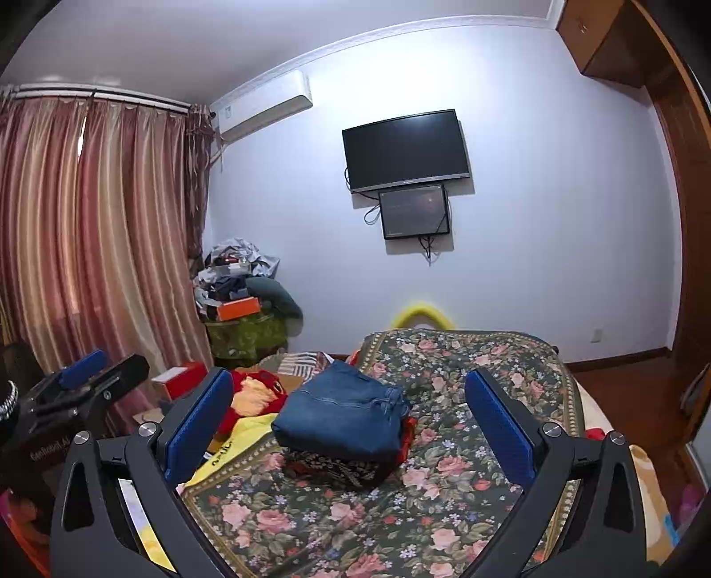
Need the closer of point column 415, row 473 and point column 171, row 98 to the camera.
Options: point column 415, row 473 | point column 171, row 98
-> point column 415, row 473
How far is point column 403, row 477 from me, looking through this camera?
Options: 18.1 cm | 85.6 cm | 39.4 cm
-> 39.4 cm
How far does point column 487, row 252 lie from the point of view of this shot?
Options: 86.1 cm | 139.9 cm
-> 139.9 cm
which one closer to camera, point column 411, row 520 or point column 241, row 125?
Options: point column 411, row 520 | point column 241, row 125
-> point column 411, row 520
